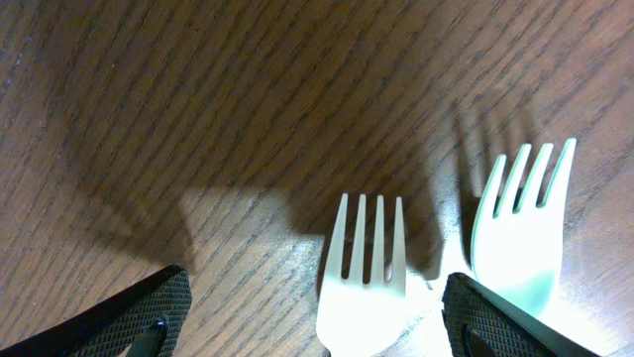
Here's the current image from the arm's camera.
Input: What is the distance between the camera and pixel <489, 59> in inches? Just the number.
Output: 3.1
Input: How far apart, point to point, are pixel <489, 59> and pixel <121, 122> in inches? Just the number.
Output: 3.8
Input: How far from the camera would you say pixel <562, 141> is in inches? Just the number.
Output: 3.4
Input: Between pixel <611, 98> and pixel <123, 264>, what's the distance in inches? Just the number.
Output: 5.8
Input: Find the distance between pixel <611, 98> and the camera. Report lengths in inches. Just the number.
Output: 3.3
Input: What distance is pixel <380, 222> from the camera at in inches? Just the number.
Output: 3.8
